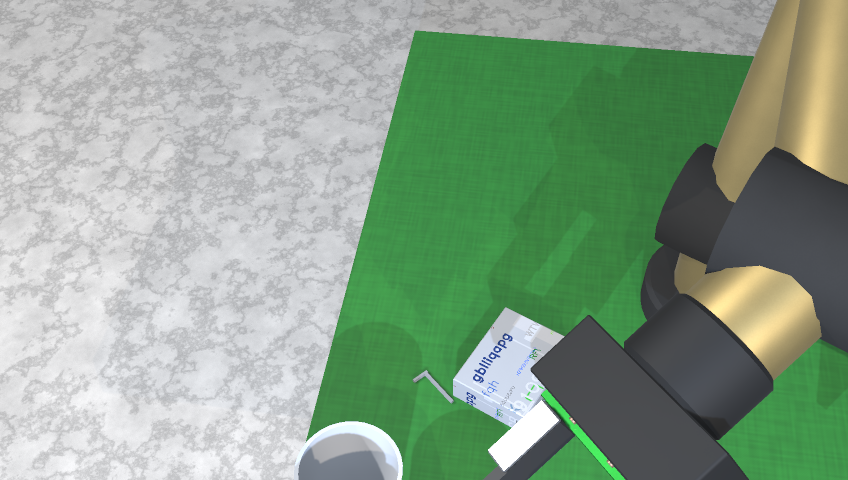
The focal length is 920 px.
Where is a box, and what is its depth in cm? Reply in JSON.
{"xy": [506, 368], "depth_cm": 74.8}
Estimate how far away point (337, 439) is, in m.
0.667
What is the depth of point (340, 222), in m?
1.848
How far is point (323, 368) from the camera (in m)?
1.627
